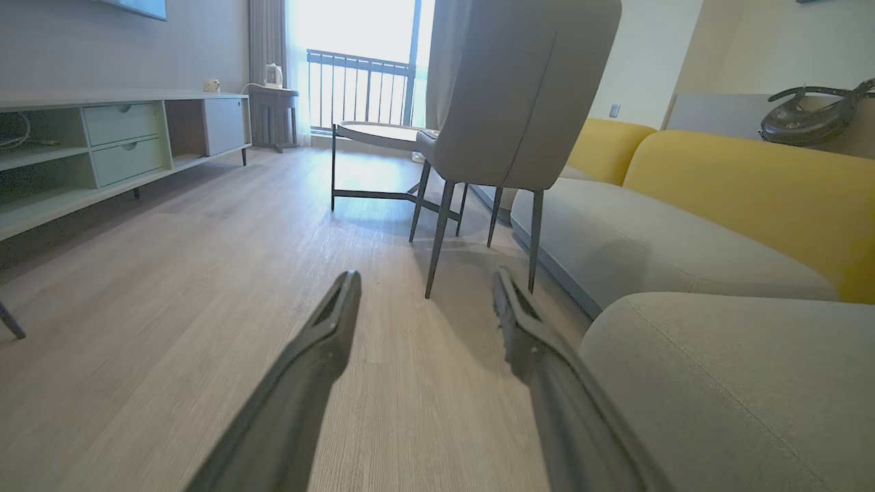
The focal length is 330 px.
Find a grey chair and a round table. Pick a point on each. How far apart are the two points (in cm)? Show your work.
Grey chair: pixel (513, 102), depth ≈ 92.3 cm
Round table: pixel (373, 133), depth ≈ 154.6 cm
Offset in the image plane ≈ 51.2 cm
Depth offset = 154.6 - 92.3 = 62.3 cm
Total distance = √(offset in the image plane² + depth offset²) = √(51.2² + 62.3²) = 80.6 cm
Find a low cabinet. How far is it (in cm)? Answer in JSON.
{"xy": [102, 143], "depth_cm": 123.6}
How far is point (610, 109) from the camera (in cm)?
275.2
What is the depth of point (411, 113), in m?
4.058
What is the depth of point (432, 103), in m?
3.627
